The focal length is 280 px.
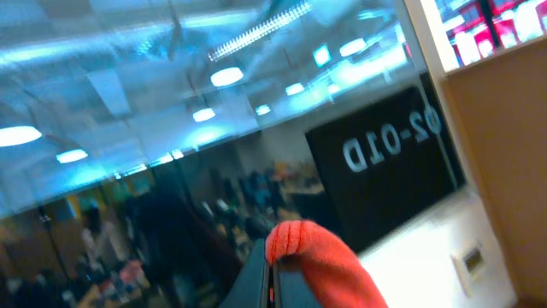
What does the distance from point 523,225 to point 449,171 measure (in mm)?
260

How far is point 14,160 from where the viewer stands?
0.52m

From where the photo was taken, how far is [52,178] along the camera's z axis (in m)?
0.54

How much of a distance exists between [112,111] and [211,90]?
219mm

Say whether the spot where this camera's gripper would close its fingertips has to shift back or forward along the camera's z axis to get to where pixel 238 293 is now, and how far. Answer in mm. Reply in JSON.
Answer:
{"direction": "back", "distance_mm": 35}

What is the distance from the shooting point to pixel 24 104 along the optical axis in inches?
20.80

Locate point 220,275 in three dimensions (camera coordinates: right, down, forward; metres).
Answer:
(-0.125, 0.278, 0.637)

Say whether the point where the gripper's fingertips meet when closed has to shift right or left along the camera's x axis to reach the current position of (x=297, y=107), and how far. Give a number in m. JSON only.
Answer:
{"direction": "right", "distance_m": 0.065}

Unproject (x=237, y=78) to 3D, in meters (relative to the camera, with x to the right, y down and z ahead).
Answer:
(-0.092, -0.190, 0.694)

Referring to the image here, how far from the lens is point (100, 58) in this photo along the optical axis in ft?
1.91

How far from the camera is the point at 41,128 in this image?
0.54 meters

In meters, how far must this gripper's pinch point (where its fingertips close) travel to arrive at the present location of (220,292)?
0.62

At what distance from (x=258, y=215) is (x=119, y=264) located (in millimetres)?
314

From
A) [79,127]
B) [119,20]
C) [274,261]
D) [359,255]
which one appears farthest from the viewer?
[359,255]

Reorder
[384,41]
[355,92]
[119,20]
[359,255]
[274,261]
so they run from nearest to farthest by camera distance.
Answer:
1. [274,261]
2. [119,20]
3. [359,255]
4. [355,92]
5. [384,41]

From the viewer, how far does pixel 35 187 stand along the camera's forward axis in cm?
52.7

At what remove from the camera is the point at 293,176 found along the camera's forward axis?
28.54 inches

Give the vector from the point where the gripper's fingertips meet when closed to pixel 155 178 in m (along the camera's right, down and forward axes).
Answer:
(-0.260, 0.019, 0.511)

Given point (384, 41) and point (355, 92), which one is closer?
point (355, 92)

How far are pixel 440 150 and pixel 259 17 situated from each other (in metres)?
0.72

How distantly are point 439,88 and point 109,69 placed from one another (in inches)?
38.43

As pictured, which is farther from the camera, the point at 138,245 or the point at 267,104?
the point at 267,104

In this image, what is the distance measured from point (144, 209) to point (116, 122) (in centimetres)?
19.3

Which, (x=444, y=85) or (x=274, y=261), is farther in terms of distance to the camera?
(x=444, y=85)

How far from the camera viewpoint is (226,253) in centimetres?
64.7

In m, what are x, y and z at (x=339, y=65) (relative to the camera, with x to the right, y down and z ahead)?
(0.193, -0.262, 0.815)

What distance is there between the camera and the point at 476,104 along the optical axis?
2.820 feet
